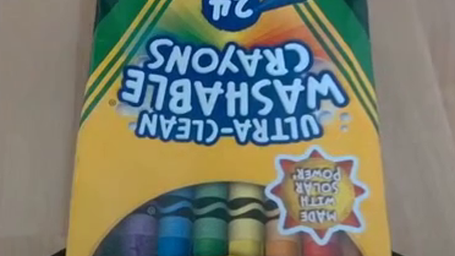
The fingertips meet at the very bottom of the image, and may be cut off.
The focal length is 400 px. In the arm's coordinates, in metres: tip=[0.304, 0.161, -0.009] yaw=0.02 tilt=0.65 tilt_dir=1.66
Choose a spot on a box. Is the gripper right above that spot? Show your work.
Box: pixel (228, 147)
Going straight down, the gripper lands at: (217, 253)
Error right in the picture ≈ 0.002 m
Error up in the picture ≈ 0.021 m
Picture right, in the arm's axes = (cos(yaw), sin(yaw)) = (cos(0.02), sin(0.02)) = (1.000, 0.020)
Picture up, in the arm's axes = (-sin(yaw), cos(yaw)) = (-0.020, 1.000)
Move = error right · picture right + error up · picture up = 0.002 · (1.000, 0.020) + 0.021 · (-0.020, 1.000) = (0.002, 0.021) m
Target = tip + move = (0.304, 0.161) + (0.002, 0.021) = (0.306, 0.182) m
Length of the move = √(0.002² + 0.021²) = 0.021 m
Lined up (within 0.02 m)? 0.021 ≥ 0.02, so no
